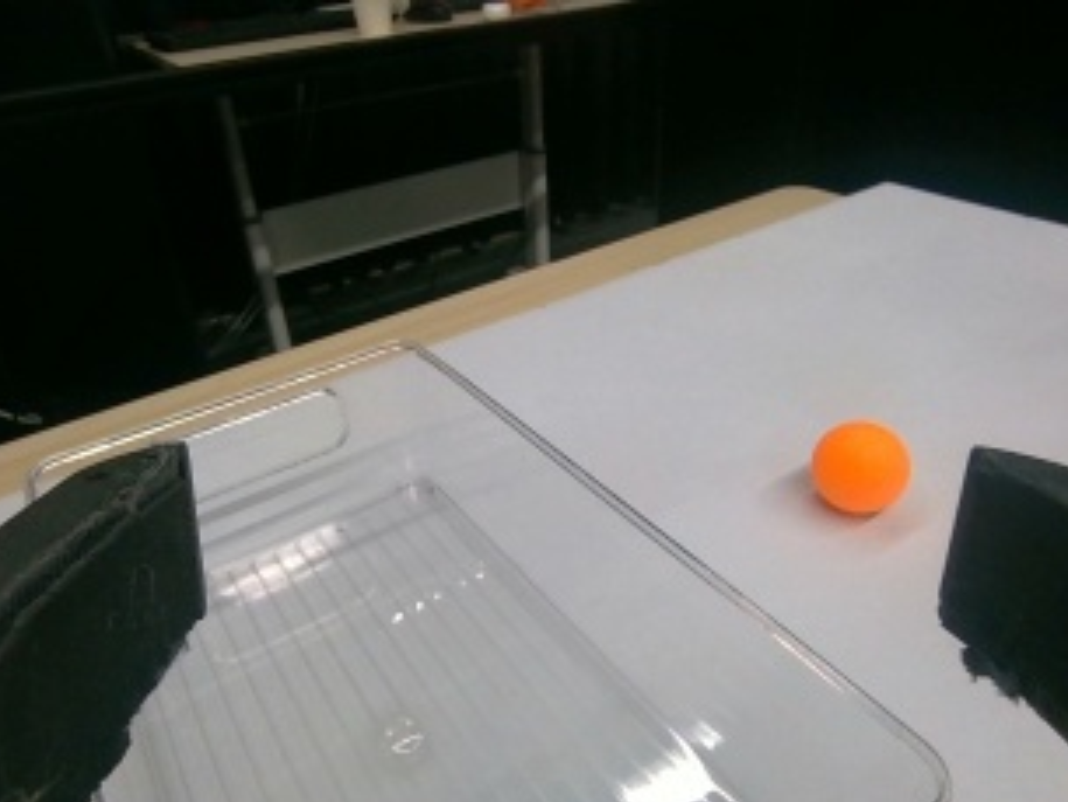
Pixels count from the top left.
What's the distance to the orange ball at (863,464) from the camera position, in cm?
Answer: The orange ball at (863,464) sits about 32.2 centimetres away.
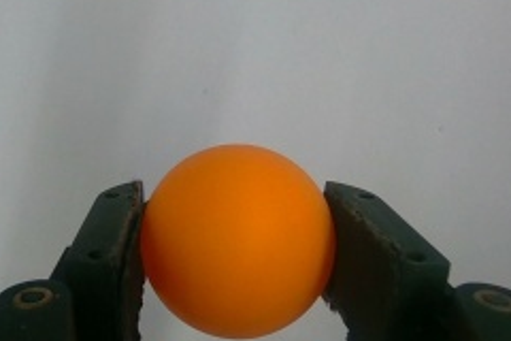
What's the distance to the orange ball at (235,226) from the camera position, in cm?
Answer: The orange ball at (235,226) sits about 7.7 centimetres away.
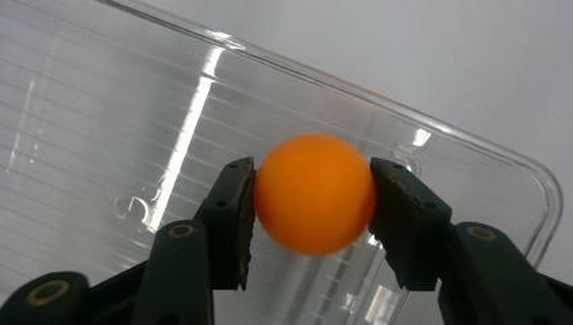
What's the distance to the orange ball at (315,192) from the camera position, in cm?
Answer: The orange ball at (315,192) sits about 7.6 centimetres away.
